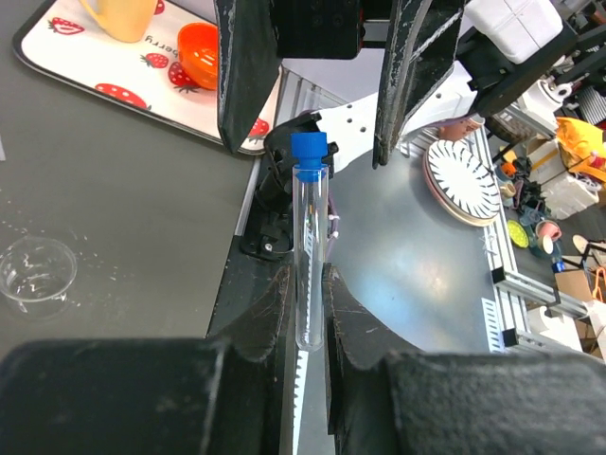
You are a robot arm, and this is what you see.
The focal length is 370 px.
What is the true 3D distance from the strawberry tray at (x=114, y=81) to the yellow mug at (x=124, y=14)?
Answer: approximately 9.6 cm
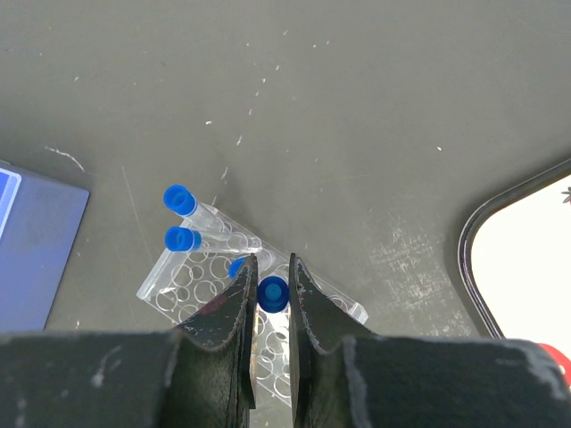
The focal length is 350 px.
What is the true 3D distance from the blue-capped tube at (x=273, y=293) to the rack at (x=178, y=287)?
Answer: approximately 18.1 cm
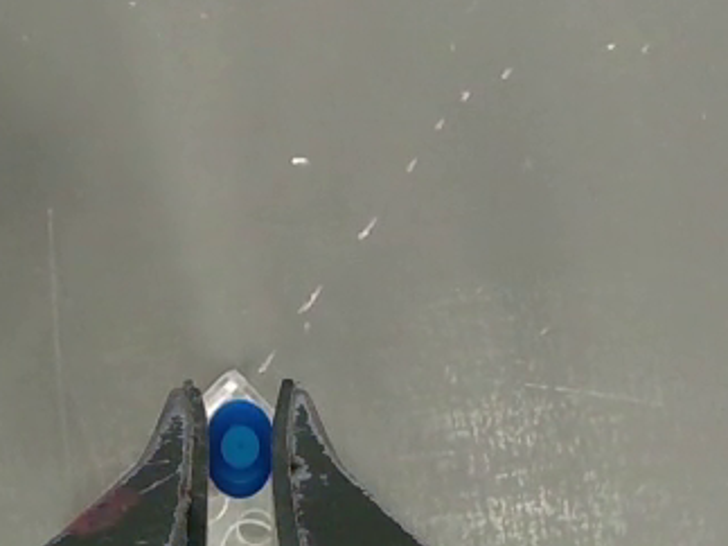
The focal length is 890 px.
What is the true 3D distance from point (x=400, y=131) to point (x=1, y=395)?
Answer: approximately 14.4 cm
